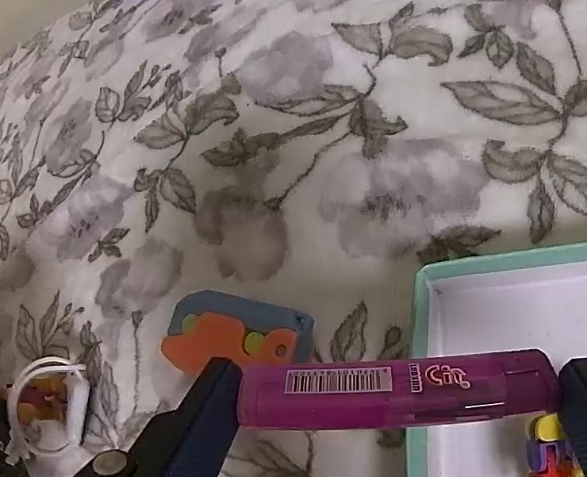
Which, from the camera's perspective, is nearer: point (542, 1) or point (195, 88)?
point (542, 1)

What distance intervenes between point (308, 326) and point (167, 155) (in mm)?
149

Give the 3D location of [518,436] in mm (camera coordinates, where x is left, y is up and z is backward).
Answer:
(-82, -76, -159)

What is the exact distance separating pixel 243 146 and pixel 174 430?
0.202m

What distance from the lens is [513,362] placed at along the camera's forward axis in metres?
0.107

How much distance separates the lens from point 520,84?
0.692 feet

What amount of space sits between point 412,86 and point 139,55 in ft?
0.779

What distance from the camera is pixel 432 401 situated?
0.106 m

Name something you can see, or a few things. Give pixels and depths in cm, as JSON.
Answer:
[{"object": "purple marker", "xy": [398, 389], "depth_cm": 10.8}]

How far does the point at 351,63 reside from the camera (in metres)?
0.256

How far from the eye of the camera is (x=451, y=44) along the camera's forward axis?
0.236 metres

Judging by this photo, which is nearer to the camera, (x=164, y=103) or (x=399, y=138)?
(x=399, y=138)

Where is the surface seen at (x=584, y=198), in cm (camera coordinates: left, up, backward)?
(-12.2, 1.7, -18.0)

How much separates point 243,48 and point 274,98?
2.37 inches

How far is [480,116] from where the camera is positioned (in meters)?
0.215

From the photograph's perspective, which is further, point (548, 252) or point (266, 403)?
point (548, 252)

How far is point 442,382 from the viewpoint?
10.7cm

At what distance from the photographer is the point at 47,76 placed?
43.0cm
